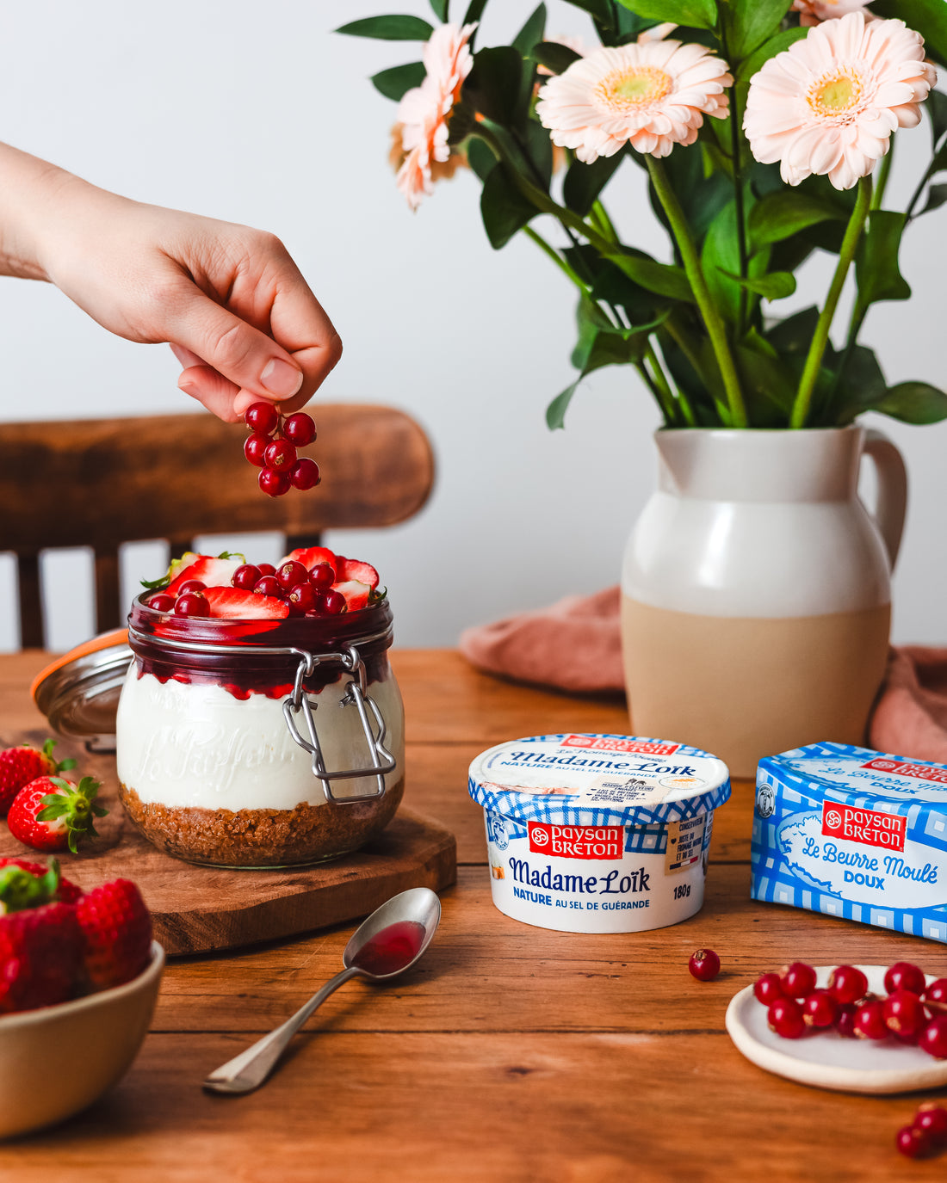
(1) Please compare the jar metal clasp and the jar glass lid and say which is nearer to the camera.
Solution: the jar metal clasp
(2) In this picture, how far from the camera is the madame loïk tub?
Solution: 26.9 inches
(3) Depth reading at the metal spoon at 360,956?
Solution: 26.3 inches
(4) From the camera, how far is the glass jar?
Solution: 27.5 inches
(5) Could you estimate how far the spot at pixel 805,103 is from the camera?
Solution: 28.6 inches
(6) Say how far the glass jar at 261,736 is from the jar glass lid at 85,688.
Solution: 6.7 inches
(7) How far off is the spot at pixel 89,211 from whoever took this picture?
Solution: 33.1 inches
